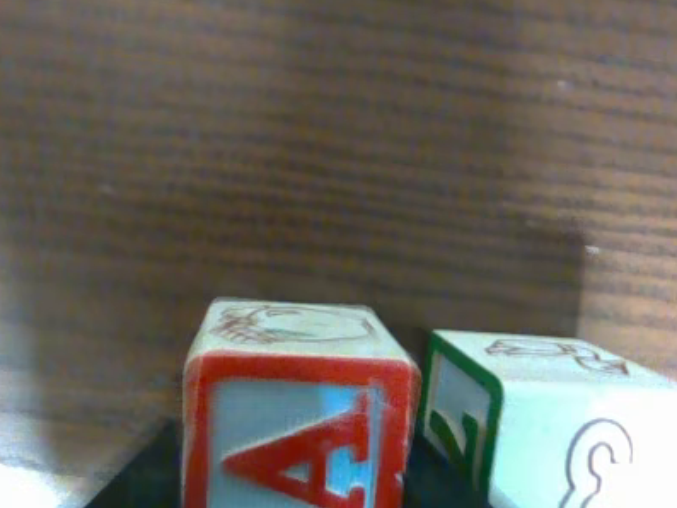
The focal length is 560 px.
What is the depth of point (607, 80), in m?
0.103
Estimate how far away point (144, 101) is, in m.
0.095
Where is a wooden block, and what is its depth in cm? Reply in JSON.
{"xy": [302, 372], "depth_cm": 7.2}
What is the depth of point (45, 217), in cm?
9.6
